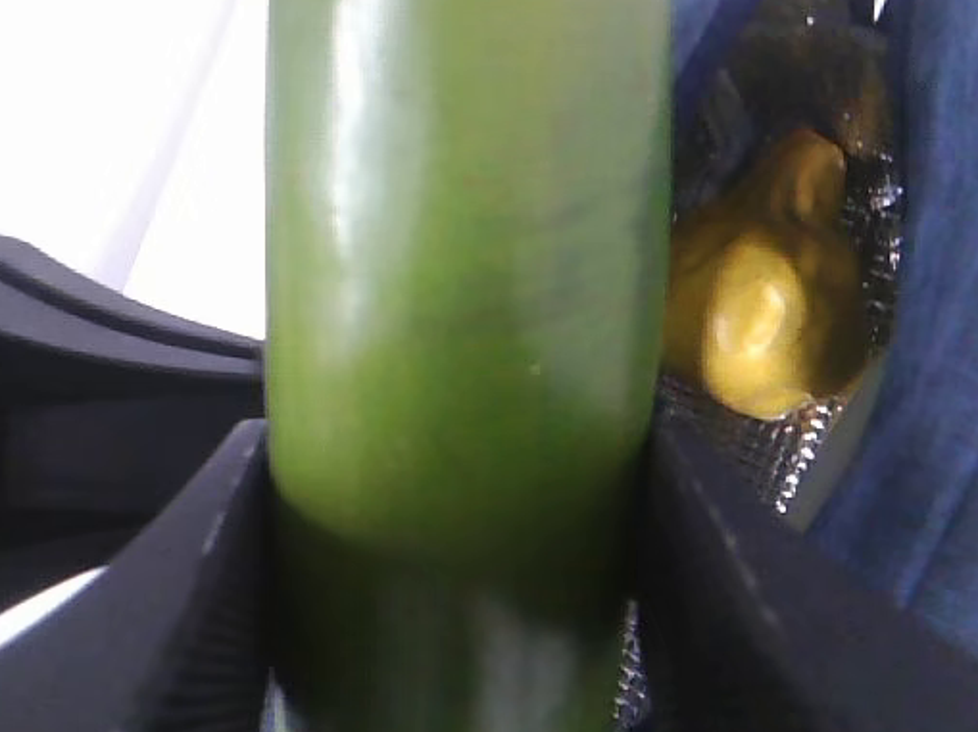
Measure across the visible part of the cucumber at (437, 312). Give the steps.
Real size ≈ 4.1 cm
Edges: (270, 311), (662, 314)
Apparent size = √((662 - 270)² + (314 - 311)²) = 392 px
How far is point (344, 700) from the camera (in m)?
0.099
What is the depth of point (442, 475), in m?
0.090
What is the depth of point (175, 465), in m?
0.161
